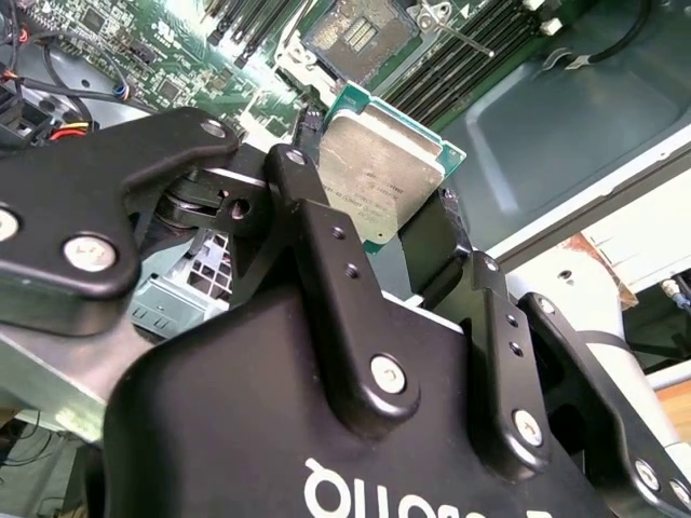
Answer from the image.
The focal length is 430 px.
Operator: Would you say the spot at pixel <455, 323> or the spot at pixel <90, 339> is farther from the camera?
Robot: Probably the spot at pixel <455, 323>.
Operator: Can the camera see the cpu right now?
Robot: Yes
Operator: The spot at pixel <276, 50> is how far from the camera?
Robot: Estimated at 282 mm.
